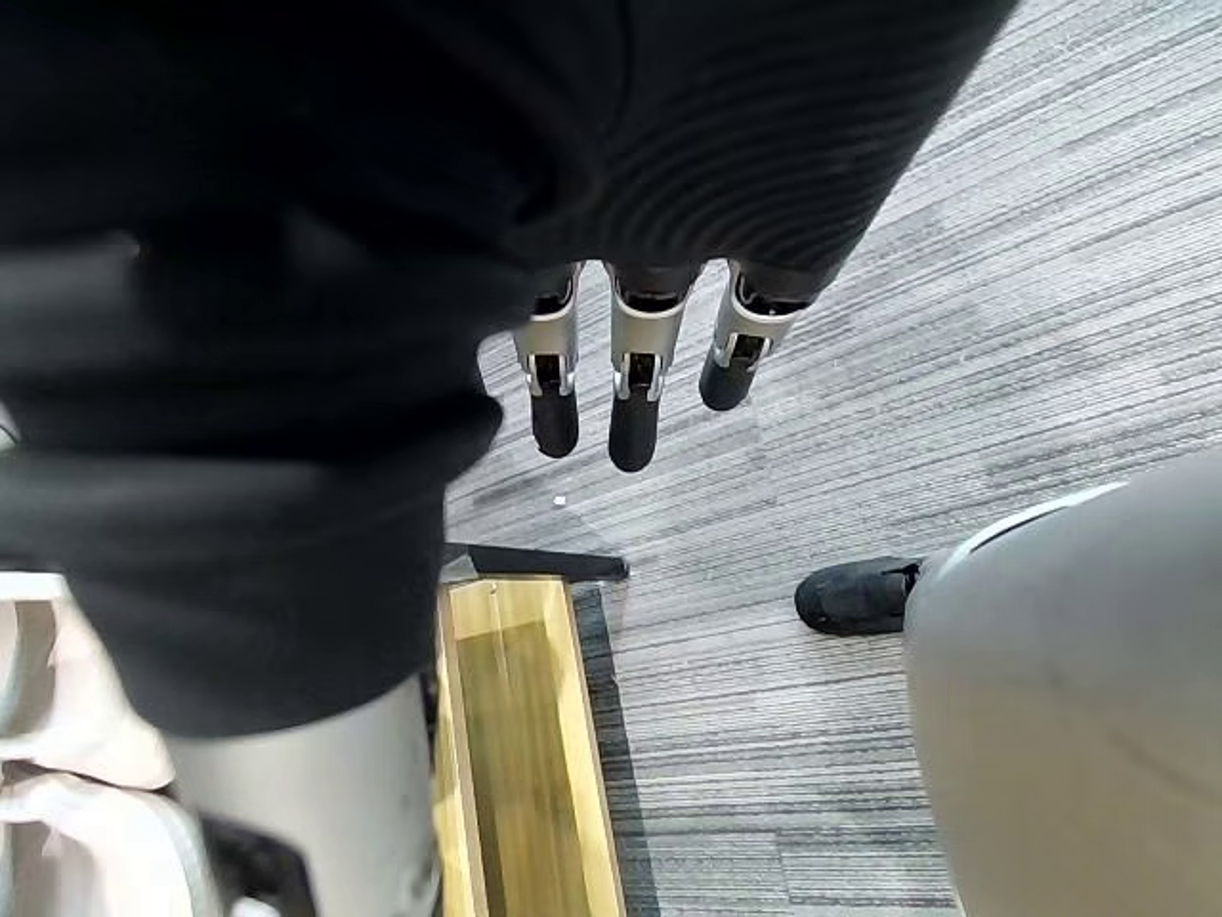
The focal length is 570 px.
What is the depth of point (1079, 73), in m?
0.49
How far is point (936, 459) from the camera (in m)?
0.51
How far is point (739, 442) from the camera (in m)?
0.60
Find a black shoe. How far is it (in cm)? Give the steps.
Location: (846, 600)
Opposite edges: (855, 563), (861, 635)
Size in pixels = sqrt((861 - 855)**2 + (635 - 563)**2) = 72 px
Real size ~ 6.4 cm
Depth = focal length * real size / size in pixels = 570 * 6.4 / 72 = 50.7 cm
